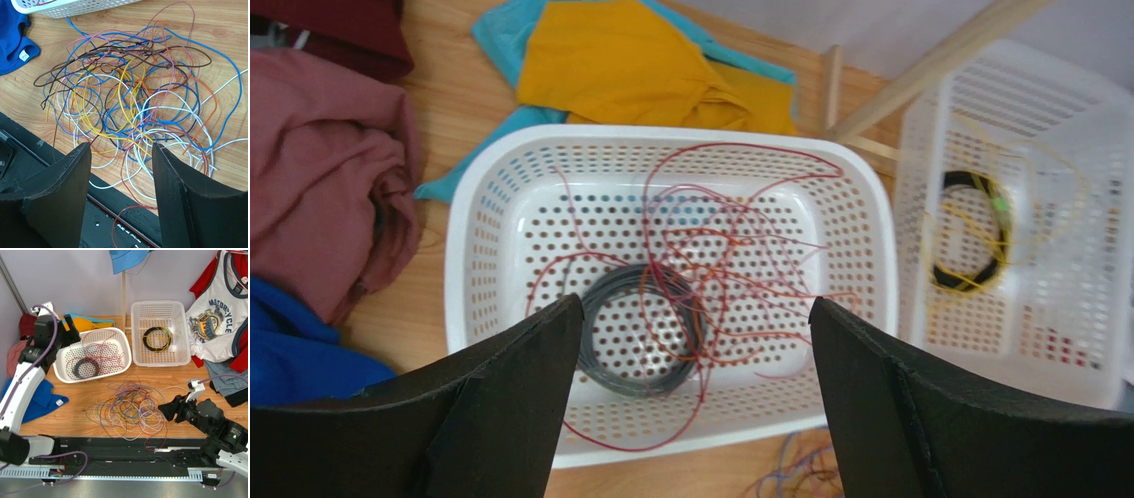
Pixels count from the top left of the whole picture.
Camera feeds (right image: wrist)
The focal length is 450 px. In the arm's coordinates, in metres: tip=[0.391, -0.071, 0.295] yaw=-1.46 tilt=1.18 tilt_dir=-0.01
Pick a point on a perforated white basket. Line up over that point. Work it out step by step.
Perforated white basket: pixel (463, 239)
Going straight down, the gripper lands at: (607, 354)
Offset right in the picture ≈ -0.109 m
Offset up in the picture ≈ 0.064 m
Picture right, in the arm's axes = (cos(yaw), sin(yaw)) = (cos(-1.46), sin(-1.46)) = (0.111, -0.994)
Picture up, in the arm's axes = (-sin(yaw), cos(yaw)) = (0.994, 0.111)
Move = offset right * picture right + offset up * picture up = -0.109 * (0.111, -0.994) + 0.064 * (0.994, 0.111) = (0.052, 0.115) m
Goal = tip + move = (0.391, -0.071) + (0.052, 0.115) = (0.443, 0.044) m
Length of the move = sqrt(0.052^2 + 0.115^2) = 0.126 m
Lined up already (within 0.02 m)? 0.126 >= 0.02, so no
